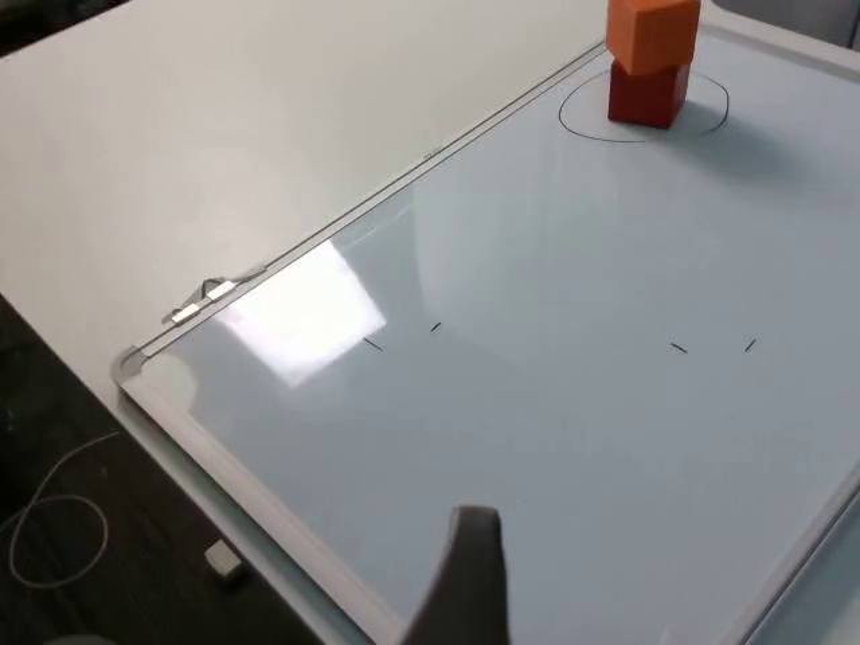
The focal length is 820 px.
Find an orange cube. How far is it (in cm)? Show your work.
Pixel: (655, 34)
Opposite edges: (606, 37), (695, 37)
Size in pixels = 695 - 606 = 89 px
Actual size ≈ 6.5 cm
Depth = focal length · actual size / size in pixels = 820 · 6.5 / 89 = 59.9 cm
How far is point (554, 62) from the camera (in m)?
0.746
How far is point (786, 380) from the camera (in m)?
0.476
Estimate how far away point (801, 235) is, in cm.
55.5
